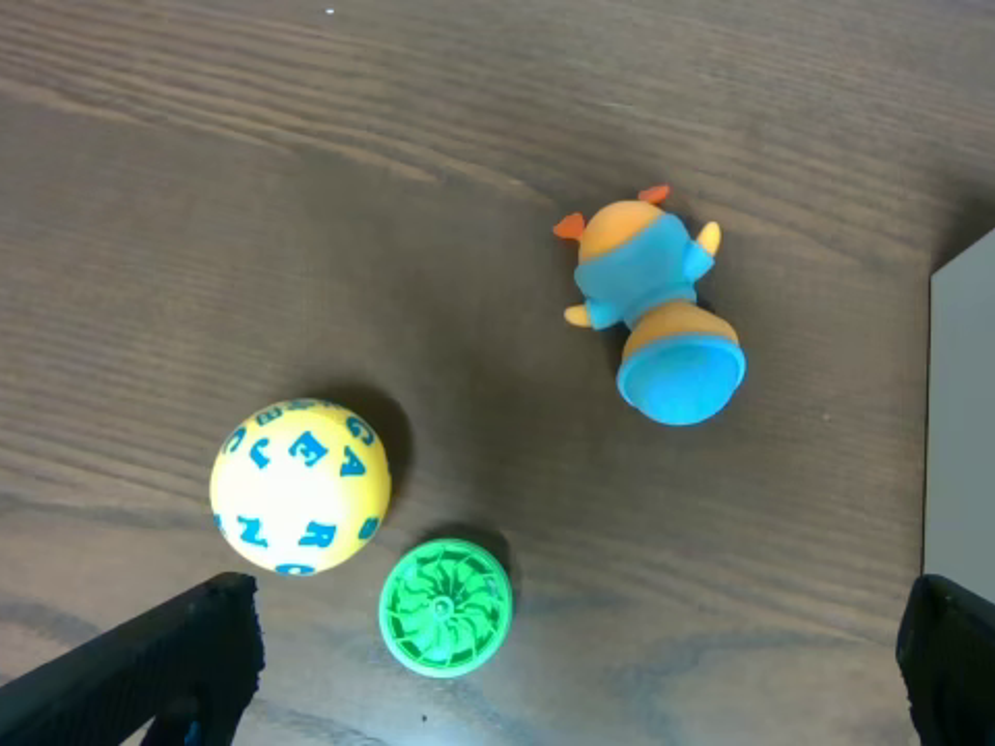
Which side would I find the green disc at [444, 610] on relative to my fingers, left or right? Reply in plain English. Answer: With respect to the fingers, the green disc at [444, 610] is located on the left.
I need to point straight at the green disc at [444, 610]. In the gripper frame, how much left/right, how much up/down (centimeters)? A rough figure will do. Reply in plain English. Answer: The in-plane displacement from the gripper axis to the green disc at [444, 610] amounts to 5 centimeters to the left and 12 centimeters down.
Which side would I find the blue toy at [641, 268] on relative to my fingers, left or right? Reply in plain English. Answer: With respect to the fingers, the blue toy at [641, 268] is located on the right.
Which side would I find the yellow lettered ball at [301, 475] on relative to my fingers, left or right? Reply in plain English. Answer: With respect to the fingers, the yellow lettered ball at [301, 475] is located on the left.
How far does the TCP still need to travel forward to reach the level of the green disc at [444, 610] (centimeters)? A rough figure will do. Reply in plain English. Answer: Projected onto the approach axis, the distance from the fingertips to the green disc at [444, 610] comes to 12 centimeters.
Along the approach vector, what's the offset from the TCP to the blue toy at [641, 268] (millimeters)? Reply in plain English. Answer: Along where the gripper points, the separation between its tips and the blue toy at [641, 268] is 209 millimeters.
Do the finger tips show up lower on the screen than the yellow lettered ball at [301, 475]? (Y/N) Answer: Y.
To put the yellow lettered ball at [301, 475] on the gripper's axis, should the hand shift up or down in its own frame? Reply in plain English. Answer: For pointing at the yellow lettered ball at [301, 475], the required vertical shift in the end effector's frame is down.
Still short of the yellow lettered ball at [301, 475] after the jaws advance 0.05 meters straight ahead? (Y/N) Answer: Y
